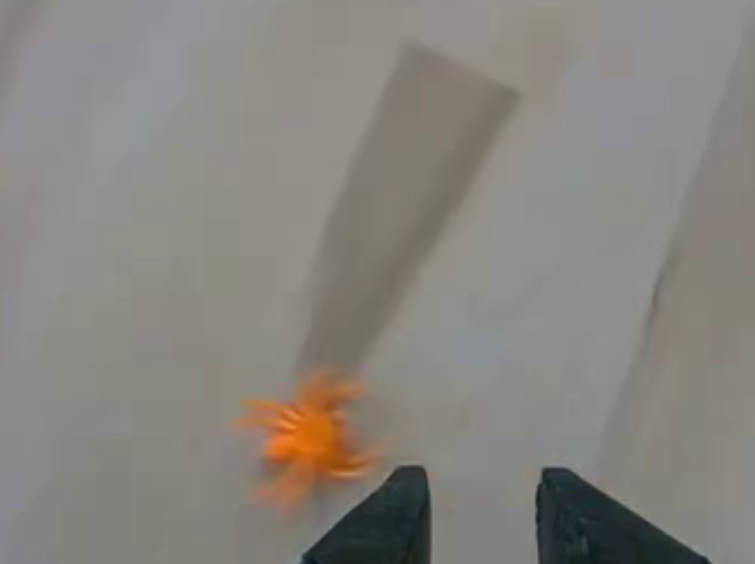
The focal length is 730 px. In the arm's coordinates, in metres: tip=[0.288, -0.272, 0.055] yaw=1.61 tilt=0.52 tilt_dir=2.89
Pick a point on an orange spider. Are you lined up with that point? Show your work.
Orange spider: pixel (308, 448)
Spot straight below the gripper: (425, 500)
Gap right in the picture ~ -0.028 m
Gap up in the picture ~ 0.012 m
Picture right, in the arm's axes = (cos(yaw), sin(yaw)) = (cos(1.61), sin(1.61)) = (-0.039, 0.999)
Picture up, in the arm's axes = (-sin(yaw), cos(yaw)) = (-0.999, -0.039)
Move = gap right * picture right + gap up * picture up = -0.028 * (-0.039, 0.999) + 0.012 * (-0.999, -0.039) = (-0.011, -0.028) m
Target = tip + move = (0.288, -0.272) + (-0.011, -0.028) = (0.277, -0.300) m
Distance to move = sqrt((-0.011)**2 + (-0.028)**2) = 0.030 m
Lined up (within 0.02 m)? 0.030 >= 0.02, so no
